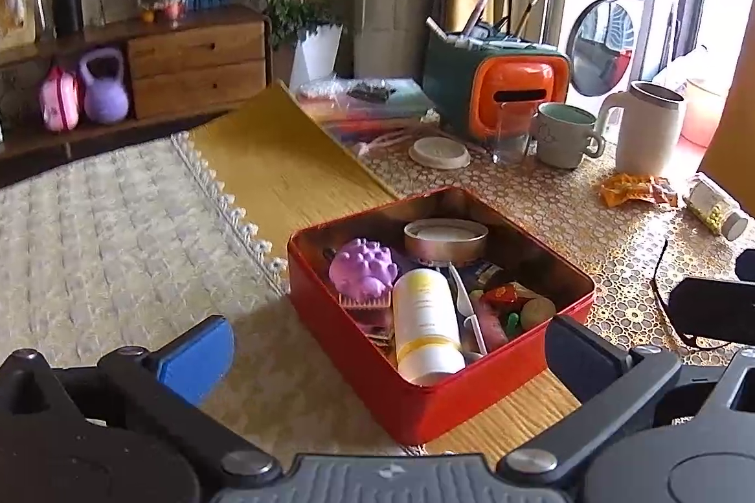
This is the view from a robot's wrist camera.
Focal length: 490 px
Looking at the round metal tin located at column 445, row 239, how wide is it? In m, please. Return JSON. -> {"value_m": 0.070}
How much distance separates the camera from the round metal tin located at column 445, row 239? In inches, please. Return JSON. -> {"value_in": 16.5}
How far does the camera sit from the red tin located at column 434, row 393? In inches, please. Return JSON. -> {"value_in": 10.3}
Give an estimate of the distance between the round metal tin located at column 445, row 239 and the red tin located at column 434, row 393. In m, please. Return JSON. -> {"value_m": 0.178}
